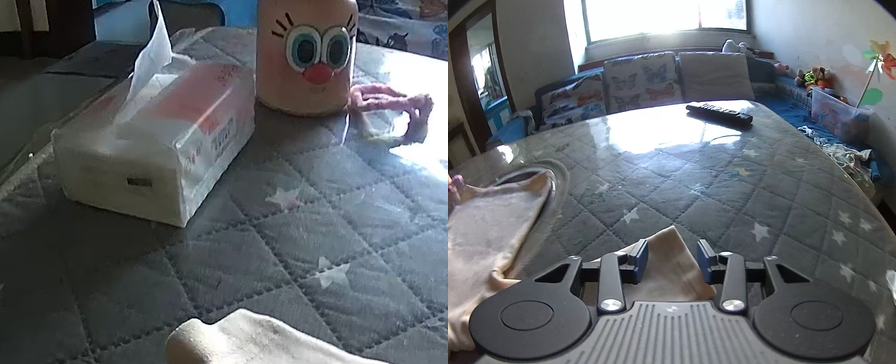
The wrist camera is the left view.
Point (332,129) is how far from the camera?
Its depth is about 400 mm.
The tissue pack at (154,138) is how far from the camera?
Its depth is about 272 mm.
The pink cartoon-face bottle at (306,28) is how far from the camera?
Its depth is about 372 mm.
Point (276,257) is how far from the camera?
Its depth is about 277 mm.
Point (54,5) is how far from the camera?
Its depth is about 2400 mm.
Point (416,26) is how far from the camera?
Its depth is about 1513 mm.
